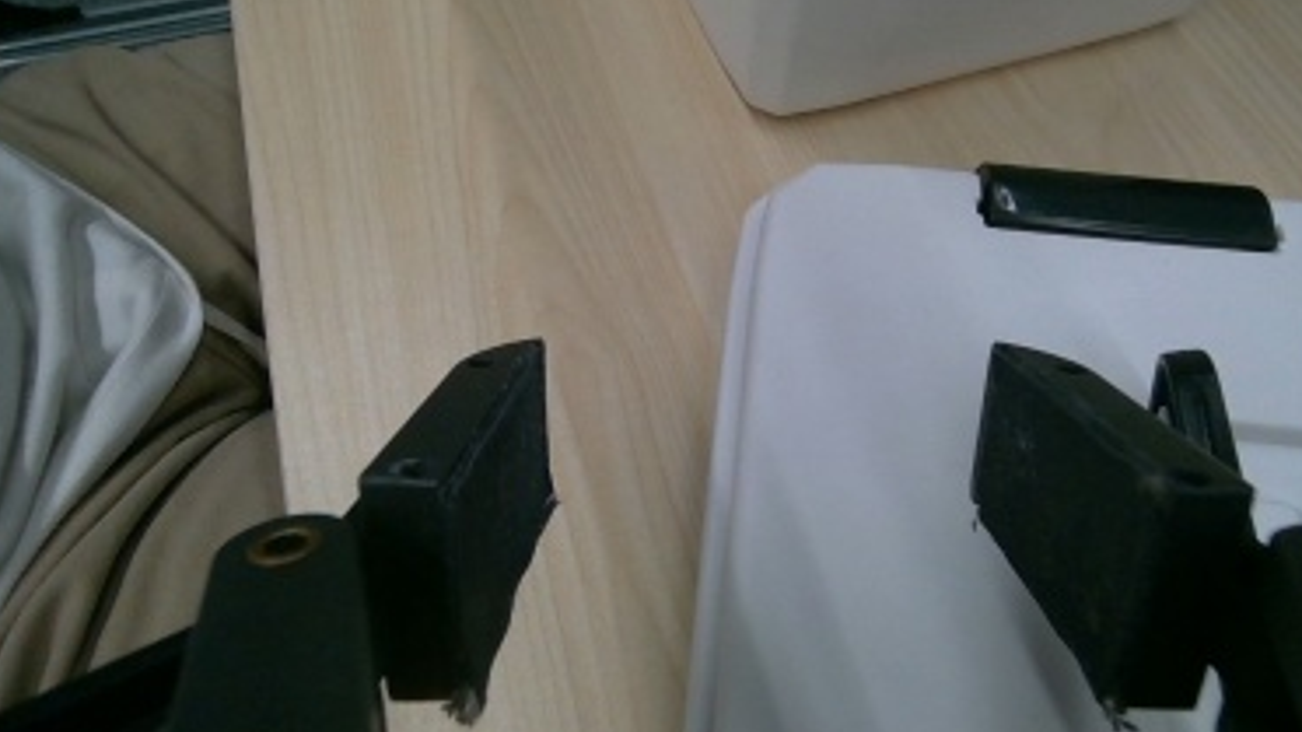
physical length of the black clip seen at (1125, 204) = 2.6 inches
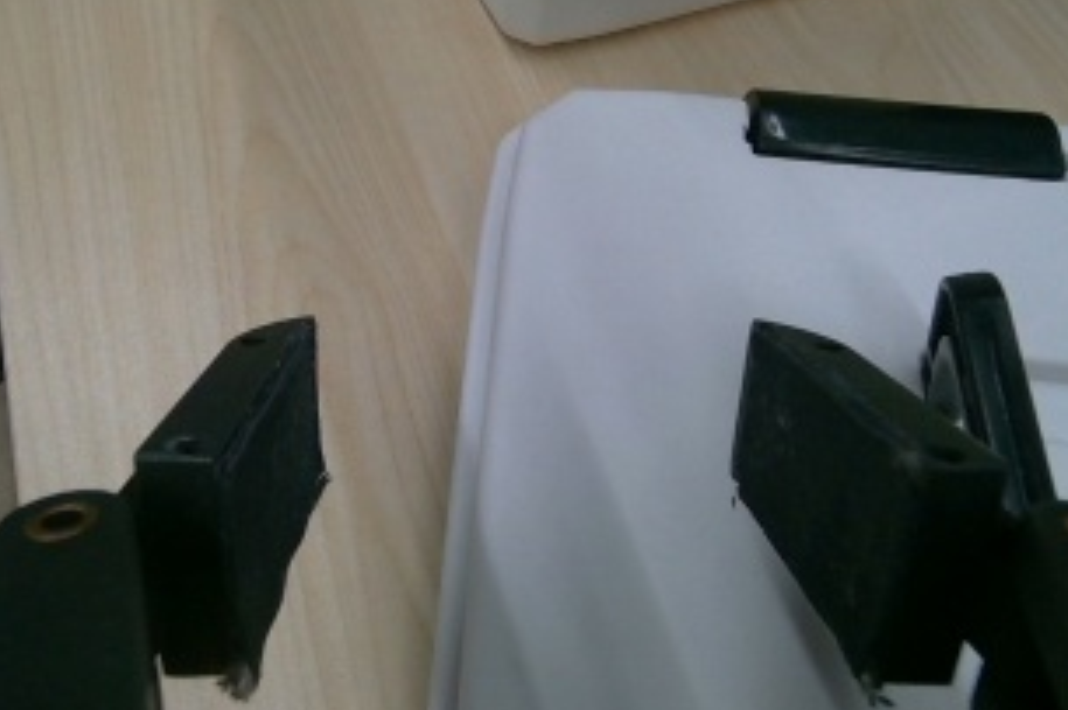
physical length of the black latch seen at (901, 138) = 2.7 inches
